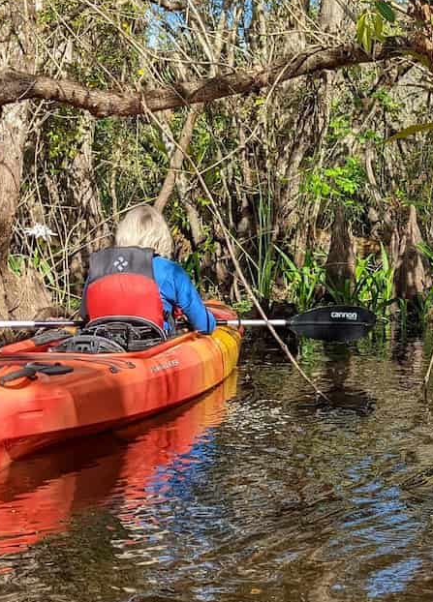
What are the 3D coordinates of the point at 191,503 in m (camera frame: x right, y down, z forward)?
(-0.11, 0.86, 5.01)

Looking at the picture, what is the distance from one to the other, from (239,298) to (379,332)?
4.93 ft

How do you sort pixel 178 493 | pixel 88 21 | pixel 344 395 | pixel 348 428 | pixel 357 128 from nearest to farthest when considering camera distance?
pixel 178 493 → pixel 348 428 → pixel 344 395 → pixel 88 21 → pixel 357 128

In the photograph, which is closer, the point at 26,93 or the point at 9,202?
the point at 26,93

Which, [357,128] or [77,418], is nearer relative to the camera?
[77,418]

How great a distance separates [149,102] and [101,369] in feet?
7.75

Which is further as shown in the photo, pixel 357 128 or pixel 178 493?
pixel 357 128

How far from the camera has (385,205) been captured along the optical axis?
12.3 metres

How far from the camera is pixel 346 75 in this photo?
444 inches

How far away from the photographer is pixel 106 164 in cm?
1190

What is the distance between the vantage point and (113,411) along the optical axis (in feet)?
20.5

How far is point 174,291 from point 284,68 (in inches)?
63.7

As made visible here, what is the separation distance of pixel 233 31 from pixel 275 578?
559cm

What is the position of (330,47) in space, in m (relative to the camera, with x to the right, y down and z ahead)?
(0.73, -1.62, 7.44)

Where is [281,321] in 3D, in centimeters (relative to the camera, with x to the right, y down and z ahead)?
(41, 13, 749)

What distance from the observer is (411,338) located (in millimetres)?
10767

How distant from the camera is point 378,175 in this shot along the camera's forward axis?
12.5 meters

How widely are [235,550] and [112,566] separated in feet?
1.54

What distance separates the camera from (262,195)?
11.4 metres

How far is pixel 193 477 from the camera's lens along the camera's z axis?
5.54 meters

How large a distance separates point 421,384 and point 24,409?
3.49m

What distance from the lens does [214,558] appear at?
4145 mm

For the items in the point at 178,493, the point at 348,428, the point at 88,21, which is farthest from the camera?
the point at 88,21
